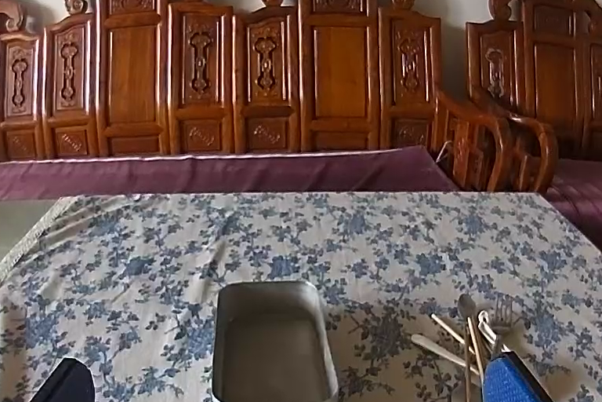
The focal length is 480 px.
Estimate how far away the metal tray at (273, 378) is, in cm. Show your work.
Actual size ≈ 13.6 cm
Opposite edges: (213, 363), (331, 359)
Size in pixels = √((331 − 213)² + (363 − 359)²) = 118 px
Distance = focal length × actual size / size in pixels = 480 × 13.6 / 118 = 55.3 cm
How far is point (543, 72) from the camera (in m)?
1.514
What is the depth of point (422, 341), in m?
0.557
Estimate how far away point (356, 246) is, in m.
0.784
